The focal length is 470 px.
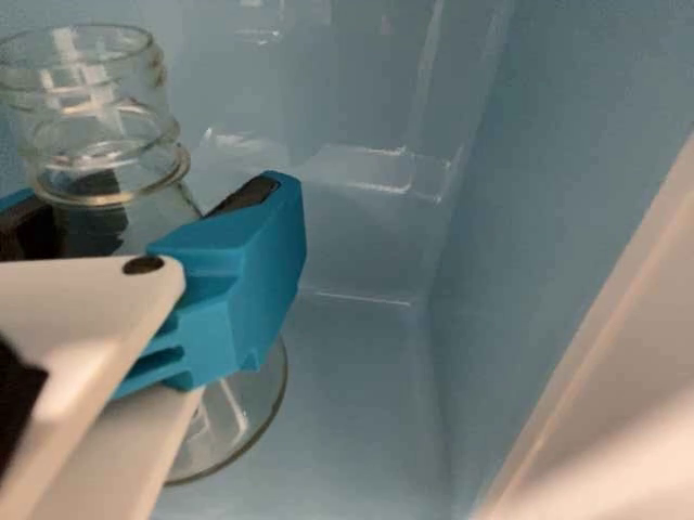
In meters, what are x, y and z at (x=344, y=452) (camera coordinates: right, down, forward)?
(0.001, 0.074, 0.183)

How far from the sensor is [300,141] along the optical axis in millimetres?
208

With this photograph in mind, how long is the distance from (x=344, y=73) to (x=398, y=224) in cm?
7.4

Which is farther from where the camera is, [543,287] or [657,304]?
[543,287]

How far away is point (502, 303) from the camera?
13.9cm

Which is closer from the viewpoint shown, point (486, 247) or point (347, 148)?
point (486, 247)

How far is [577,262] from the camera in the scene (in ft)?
0.33

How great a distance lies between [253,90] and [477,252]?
0.368ft

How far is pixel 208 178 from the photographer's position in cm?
22.0

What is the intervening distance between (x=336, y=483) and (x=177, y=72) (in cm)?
17.2

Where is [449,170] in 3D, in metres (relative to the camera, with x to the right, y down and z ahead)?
(0.047, -0.040, 0.209)

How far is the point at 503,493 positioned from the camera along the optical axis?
120mm

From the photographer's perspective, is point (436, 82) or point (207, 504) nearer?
point (207, 504)

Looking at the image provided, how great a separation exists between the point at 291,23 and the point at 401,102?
0.172ft

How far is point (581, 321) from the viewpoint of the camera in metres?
0.10

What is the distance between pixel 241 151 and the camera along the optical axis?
0.694 feet

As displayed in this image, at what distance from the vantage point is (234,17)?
0.593 feet

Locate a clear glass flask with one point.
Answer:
[92, 108]
